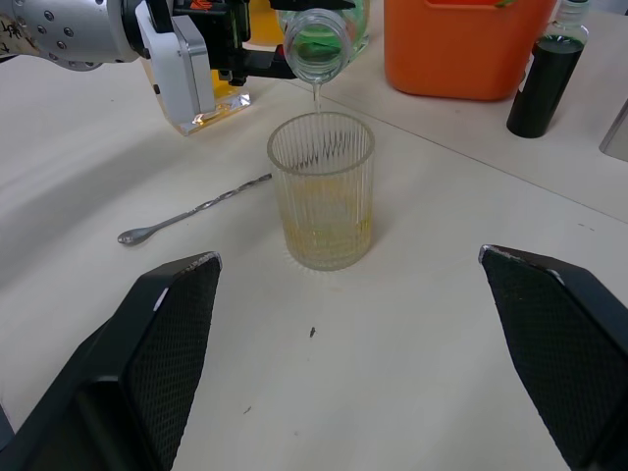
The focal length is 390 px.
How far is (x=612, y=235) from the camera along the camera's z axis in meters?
0.296

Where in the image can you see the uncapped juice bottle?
(319, 41)

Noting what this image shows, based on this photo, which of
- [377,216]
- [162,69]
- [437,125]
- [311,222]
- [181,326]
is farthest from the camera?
[437,125]

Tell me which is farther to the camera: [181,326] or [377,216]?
[377,216]

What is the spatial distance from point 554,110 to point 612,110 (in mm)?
82

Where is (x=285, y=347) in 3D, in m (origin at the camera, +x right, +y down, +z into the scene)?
(-0.019, 0.076, 0.255)

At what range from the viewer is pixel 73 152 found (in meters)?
0.414

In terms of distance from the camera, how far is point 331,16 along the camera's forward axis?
8.87 inches

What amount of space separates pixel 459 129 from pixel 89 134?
0.409 metres

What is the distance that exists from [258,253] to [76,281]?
0.145 m

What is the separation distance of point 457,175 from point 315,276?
16.8cm

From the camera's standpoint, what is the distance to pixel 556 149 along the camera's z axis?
1.200 ft

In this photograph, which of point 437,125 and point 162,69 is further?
point 437,125

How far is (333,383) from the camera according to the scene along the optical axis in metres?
0.237

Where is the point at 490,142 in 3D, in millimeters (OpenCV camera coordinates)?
(175, -89, 381)

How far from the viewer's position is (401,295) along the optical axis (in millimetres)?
275

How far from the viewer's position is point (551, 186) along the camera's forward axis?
0.335m

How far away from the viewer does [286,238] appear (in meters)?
0.298
